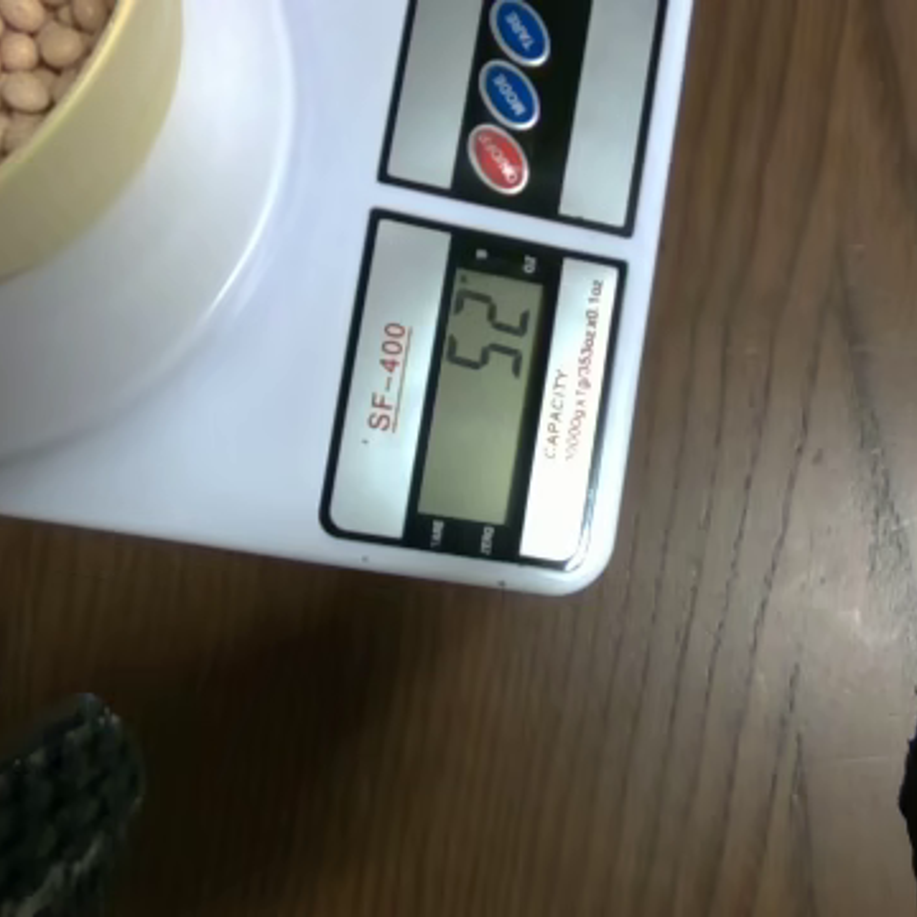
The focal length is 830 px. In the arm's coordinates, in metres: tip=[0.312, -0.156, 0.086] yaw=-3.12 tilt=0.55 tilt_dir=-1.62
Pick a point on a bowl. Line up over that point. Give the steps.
Bowl: pixel (54, 182)
Where the gripper would land: (504, 642)
Gap right in the image ≈ -0.067 m
Gap up in the image ≈ 0.074 m
Image right, in the arm's axes = (cos(yaw), sin(yaw)) = (cos(-3.12), sin(-3.12)) = (-1.000, -0.022)
Image up, in the arm's axes = (-sin(yaw), cos(yaw)) = (0.022, -1.000)
Move = gap right × image right + gap up × image up = -0.067 × (-1.000, -0.022) + 0.074 × (0.022, -1.000) = (0.069, -0.073) m
New position = tip + move = (0.312, -0.156) + (0.069, -0.073) = (0.381, -0.229) m
Distance to move = √(0.069² + (-0.073)²) = 0.100 m
Lined up already (within 0.02 m)? 0.100 ≥ 0.02, so no
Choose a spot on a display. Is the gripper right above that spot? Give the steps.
Display: pixel (497, 319)
Where the gripper would land: (504, 642)
Gap right in the image ≈ -0.002 m
Gap up in the image ≈ 0.070 m
Image right, in the arm's axes = (cos(yaw), sin(yaw)) = (cos(-3.12), sin(-3.12)) = (-1.000, -0.022)
Image up, in the arm's axes = (-sin(yaw), cos(yaw)) = (0.022, -1.000)
Move = gap right × image right + gap up × image up = -0.002 × (-1.000, -0.022) + 0.070 × (0.022, -1.000) = (0.004, -0.070) m
New position = tip + move = (0.312, -0.156) + (0.004, -0.070) = (0.316, -0.226) m
Distance to move = √(0.004² + (-0.070)²) = 0.070 m
Lined up (within 0.02 m)? 0.070 ≥ 0.02, so no
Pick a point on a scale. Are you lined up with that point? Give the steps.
Scale: pixel (309, 370)
Where the gripper would land: (504, 642)
Gap right in the image ≈ -0.041 m
Gap up in the image ≈ 0.058 m
Image right, in the arm's axes = (cos(yaw), sin(yaw)) = (cos(-3.12), sin(-3.12)) = (-1.000, -0.022)
Image up, in the arm's axes = (-sin(yaw), cos(yaw)) = (0.022, -1.000)
Move = gap right × image right + gap up × image up = -0.041 × (-1.000, -0.022) + 0.058 × (0.022, -1.000) = (0.042, -0.057) m
New position = tip + move = (0.312, -0.156) + (0.042, -0.057) = (0.354, -0.213) m
Distance to move = √(0.042² + (-0.057)²) = 0.071 m
Lined up (within 0.02 m)? 0.071 ≥ 0.02, so no
